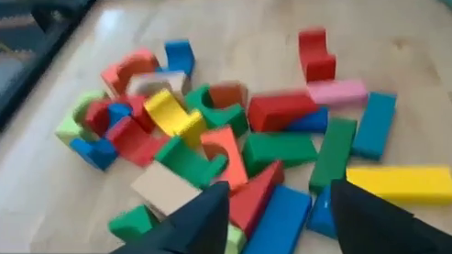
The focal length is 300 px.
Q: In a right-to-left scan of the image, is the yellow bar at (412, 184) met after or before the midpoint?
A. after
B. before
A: B
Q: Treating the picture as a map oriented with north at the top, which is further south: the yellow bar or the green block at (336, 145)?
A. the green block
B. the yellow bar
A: B
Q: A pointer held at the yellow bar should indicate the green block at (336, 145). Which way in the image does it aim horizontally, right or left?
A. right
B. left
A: B
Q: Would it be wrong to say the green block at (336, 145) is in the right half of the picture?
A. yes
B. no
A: B
